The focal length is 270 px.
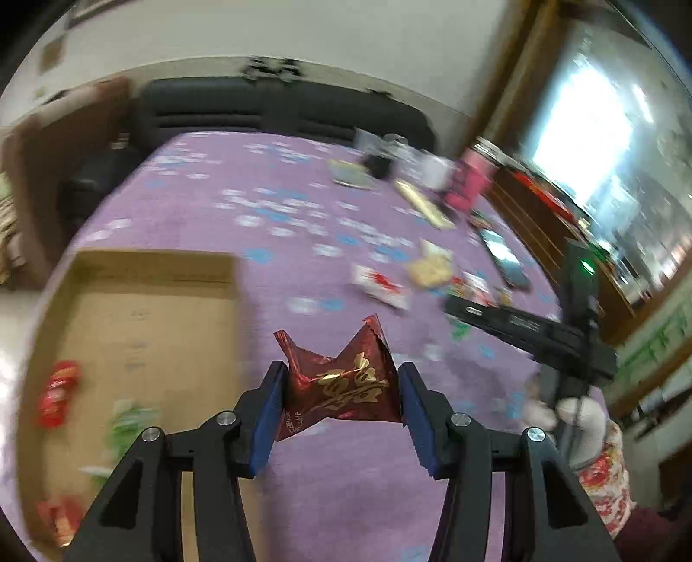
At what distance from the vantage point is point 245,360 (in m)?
0.22

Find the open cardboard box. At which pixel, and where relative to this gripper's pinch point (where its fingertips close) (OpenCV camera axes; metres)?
(143, 329), offset (-0.183, -0.006, 0.063)

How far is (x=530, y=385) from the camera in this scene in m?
0.19

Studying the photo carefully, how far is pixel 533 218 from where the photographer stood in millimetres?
933

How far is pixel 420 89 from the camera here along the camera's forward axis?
1.30 m

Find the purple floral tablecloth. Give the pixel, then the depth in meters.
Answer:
[303, 208], 0.389 meters

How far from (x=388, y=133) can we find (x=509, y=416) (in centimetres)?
155.4

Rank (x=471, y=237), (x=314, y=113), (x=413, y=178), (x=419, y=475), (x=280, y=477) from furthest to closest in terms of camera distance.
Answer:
(x=314, y=113), (x=413, y=178), (x=471, y=237), (x=419, y=475), (x=280, y=477)

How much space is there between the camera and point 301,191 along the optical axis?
422 millimetres

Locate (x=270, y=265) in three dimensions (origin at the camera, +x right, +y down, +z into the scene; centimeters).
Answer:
(-8.2, -3.7, 29.5)

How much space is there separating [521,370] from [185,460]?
38.4 centimetres

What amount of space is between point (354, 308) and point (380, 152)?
1.380 ft

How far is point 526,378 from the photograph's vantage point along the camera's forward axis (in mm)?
291

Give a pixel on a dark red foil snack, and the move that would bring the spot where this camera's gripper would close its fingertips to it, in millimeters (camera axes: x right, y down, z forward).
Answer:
(342, 385), offset (0, 2, -24)

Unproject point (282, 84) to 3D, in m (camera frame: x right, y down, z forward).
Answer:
(-0.319, -1.137, 1.052)

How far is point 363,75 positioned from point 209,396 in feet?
5.89

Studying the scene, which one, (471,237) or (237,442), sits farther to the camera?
(471,237)

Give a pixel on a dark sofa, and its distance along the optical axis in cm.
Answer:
[281, 113], 112.6 cm

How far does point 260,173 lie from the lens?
17.14 inches

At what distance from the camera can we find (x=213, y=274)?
9.63 inches

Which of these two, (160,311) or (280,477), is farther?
(160,311)
